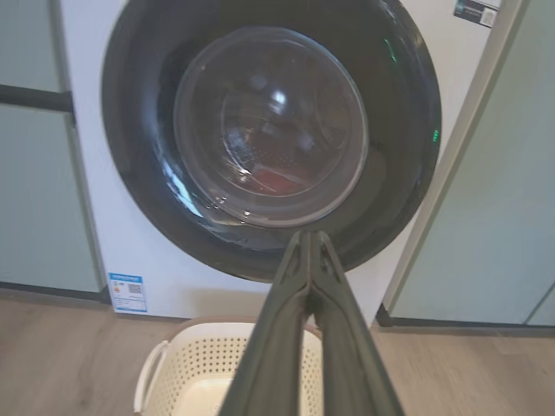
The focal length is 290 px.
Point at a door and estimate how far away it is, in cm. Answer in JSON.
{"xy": [410, 118], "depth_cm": 45.5}
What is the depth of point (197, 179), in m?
0.52
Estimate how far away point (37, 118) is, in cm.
43.7
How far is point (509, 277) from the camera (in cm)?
71.3
